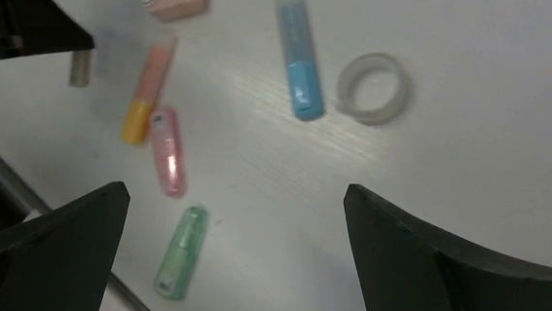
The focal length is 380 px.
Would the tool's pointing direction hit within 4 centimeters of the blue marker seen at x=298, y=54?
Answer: nope
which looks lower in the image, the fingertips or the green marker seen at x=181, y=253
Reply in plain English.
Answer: In the image, the green marker seen at x=181, y=253 appears lower than the fingertips.
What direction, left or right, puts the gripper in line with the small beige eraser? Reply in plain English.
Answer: left
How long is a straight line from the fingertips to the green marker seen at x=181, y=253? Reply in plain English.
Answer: Roughly 21.1 centimeters.
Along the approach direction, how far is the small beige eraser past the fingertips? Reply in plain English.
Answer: 22.8 centimeters forward.
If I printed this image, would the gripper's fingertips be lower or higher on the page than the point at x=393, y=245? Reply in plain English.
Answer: The gripper's fingertips are higher in the image.
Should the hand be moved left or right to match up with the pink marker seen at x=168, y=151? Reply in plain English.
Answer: Left, as far as I can tell.
